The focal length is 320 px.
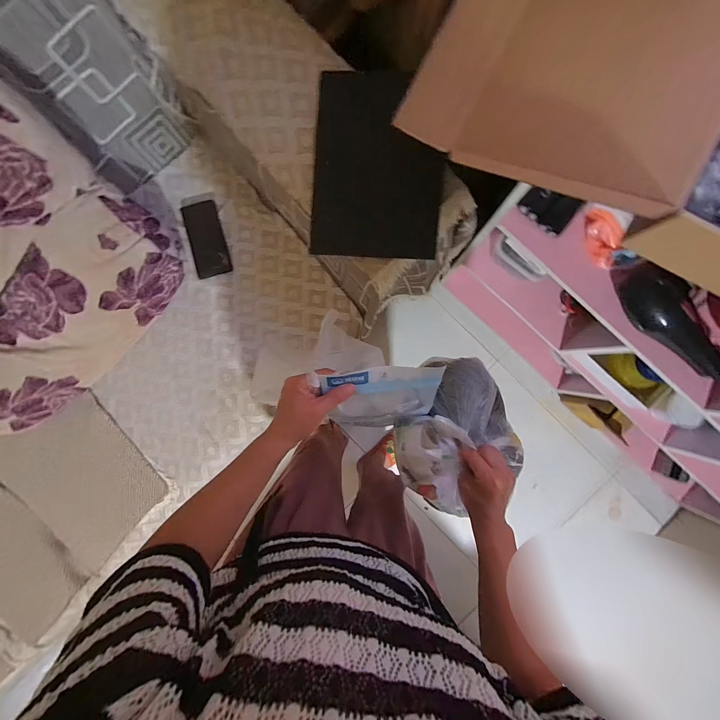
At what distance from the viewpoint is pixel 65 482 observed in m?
0.826

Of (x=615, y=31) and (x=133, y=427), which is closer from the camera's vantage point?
(x=615, y=31)

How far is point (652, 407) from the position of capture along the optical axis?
85.5cm

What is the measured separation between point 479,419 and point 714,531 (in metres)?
1.201

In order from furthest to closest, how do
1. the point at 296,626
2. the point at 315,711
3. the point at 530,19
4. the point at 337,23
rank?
the point at 337,23
the point at 530,19
the point at 296,626
the point at 315,711

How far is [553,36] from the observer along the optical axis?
1.381 feet

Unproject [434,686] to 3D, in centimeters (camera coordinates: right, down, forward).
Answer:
(5.2, 22.8, 22.1)

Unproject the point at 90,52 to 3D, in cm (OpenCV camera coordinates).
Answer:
(-52.2, -59.5, 61.3)

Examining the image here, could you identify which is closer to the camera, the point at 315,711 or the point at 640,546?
the point at 315,711

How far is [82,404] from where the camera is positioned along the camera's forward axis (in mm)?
782

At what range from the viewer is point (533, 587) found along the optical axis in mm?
1133

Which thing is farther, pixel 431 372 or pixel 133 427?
pixel 133 427

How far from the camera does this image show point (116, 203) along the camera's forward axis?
2.223 feet

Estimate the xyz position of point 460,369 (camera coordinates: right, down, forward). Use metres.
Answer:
(0.162, 0.015, 0.507)

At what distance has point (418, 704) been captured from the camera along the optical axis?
0.206 meters

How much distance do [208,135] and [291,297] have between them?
42.9 centimetres

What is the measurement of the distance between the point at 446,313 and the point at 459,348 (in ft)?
0.454

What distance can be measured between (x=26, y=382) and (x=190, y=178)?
599mm

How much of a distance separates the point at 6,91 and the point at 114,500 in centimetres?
86.2

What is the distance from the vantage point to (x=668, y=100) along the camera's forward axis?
35.6cm

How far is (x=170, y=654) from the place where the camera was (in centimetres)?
19.2

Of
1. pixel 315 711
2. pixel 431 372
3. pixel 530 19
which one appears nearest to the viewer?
pixel 315 711

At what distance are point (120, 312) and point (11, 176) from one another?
0.917 ft
